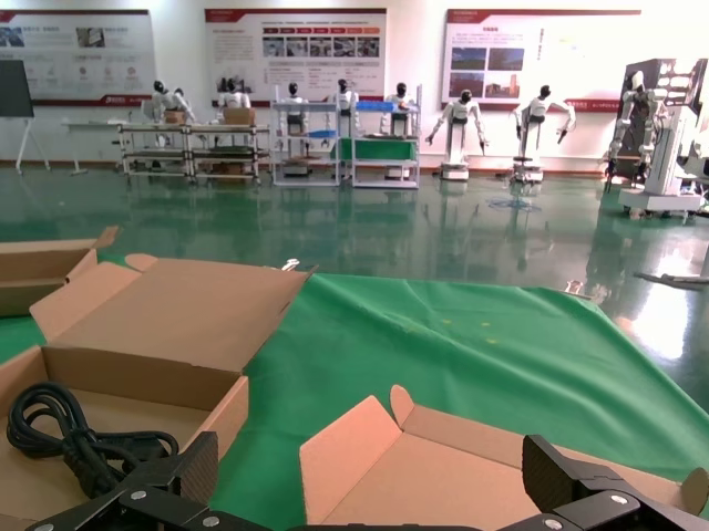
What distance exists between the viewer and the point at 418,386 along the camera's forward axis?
499 millimetres

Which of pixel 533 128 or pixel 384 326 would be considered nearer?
pixel 384 326

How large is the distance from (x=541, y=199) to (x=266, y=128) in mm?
3174

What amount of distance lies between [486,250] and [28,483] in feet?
10.154

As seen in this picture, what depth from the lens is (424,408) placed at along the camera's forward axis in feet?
1.489

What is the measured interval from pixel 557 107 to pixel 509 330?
524.0 cm

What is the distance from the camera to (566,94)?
16.819ft

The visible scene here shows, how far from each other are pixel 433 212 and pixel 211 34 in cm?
378.4

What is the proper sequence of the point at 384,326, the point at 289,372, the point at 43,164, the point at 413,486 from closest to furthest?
the point at 413,486
the point at 289,372
the point at 384,326
the point at 43,164

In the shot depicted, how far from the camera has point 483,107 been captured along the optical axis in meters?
5.313

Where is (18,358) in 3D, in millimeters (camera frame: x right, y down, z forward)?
(-348, 95, 441)

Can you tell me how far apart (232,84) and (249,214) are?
254.5 cm

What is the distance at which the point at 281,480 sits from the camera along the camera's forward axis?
367 mm

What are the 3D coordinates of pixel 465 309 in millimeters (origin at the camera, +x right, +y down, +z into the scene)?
(174, 67, 693)

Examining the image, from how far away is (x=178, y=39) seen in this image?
549.6cm

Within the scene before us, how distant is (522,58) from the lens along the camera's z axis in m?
5.092

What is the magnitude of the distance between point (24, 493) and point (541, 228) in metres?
3.864

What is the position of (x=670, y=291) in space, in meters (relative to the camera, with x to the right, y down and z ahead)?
(1.867, 0.144, 2.551)

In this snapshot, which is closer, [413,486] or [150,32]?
[413,486]

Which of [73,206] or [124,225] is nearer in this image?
[124,225]

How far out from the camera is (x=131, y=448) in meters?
0.380

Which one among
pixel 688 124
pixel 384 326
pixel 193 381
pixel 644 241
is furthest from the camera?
pixel 688 124

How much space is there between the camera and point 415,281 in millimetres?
795
